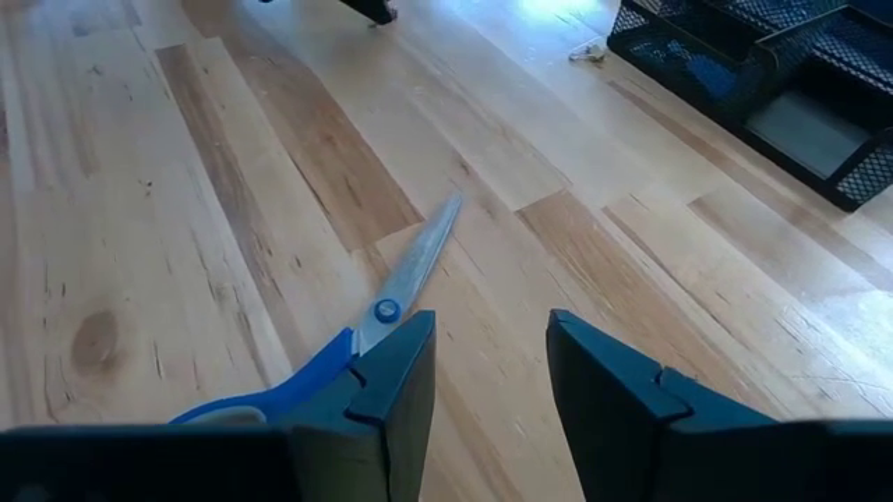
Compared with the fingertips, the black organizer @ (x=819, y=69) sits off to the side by twenty-five centimetres right.
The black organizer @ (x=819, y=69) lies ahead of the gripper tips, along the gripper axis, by twenty-six centimetres.
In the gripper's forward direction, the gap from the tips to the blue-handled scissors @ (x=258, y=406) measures four centimetres.
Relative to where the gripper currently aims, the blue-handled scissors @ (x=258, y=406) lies eight centimetres left and six centimetres down.
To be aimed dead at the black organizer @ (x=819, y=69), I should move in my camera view up.
